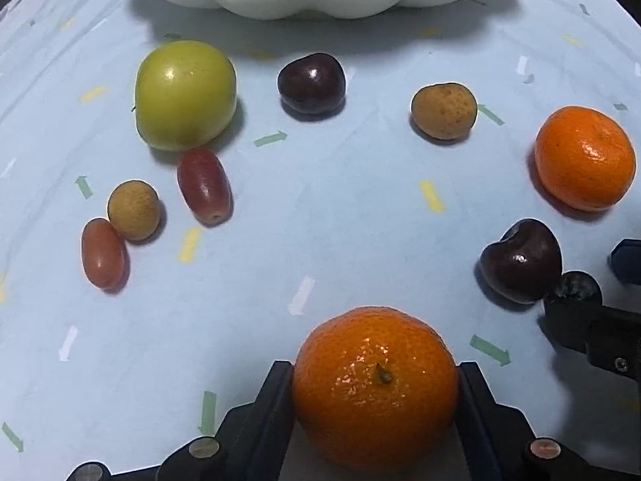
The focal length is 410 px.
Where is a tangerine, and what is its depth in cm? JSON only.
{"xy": [375, 379], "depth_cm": 9.7}
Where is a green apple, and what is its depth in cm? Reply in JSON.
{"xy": [187, 83], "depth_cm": 13.1}
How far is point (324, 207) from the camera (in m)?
0.155
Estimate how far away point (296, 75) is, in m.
0.158
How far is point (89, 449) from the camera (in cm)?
10.9
